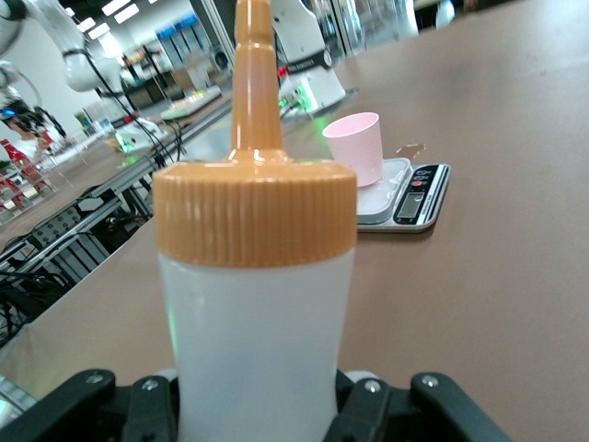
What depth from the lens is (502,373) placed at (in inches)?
10.58

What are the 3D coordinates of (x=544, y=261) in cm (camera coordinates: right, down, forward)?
(23.5, 3.7, 33.6)

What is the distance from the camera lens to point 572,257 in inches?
12.95

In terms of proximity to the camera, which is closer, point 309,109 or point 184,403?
point 184,403

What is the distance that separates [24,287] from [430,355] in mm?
1338

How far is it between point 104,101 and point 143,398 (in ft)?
5.566

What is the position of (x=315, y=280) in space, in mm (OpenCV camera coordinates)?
(4, 13, 79)

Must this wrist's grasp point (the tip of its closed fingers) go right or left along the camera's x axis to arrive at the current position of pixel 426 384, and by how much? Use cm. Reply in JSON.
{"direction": "right", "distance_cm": 4.7}

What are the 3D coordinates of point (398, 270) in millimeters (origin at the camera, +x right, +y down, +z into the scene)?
(113, 53, 398)

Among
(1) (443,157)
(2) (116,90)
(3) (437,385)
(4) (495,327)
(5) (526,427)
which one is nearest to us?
(3) (437,385)

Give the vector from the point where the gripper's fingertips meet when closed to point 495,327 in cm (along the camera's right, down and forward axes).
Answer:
(18.0, 3.0, 13.7)

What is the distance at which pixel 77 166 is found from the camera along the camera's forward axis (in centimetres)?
183.9

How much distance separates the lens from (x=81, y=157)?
2.035m

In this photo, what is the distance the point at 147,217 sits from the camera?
5.158 ft

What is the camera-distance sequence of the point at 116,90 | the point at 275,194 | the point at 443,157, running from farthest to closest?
1. the point at 116,90
2. the point at 443,157
3. the point at 275,194

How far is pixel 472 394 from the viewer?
0.265 metres

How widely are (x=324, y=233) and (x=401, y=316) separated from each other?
0.299 metres

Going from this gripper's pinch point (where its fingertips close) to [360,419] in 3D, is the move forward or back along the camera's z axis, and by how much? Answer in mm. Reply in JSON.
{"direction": "back", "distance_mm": 68}

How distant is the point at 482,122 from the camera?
60.4 centimetres

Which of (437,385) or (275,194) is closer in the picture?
(275,194)

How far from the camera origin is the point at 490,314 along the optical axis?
12.29 inches

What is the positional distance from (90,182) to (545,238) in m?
1.507

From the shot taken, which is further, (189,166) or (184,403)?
(184,403)

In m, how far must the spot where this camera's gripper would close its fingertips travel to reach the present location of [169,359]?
0.304

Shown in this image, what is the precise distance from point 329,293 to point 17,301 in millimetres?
1439

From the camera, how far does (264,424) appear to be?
0.273 ft
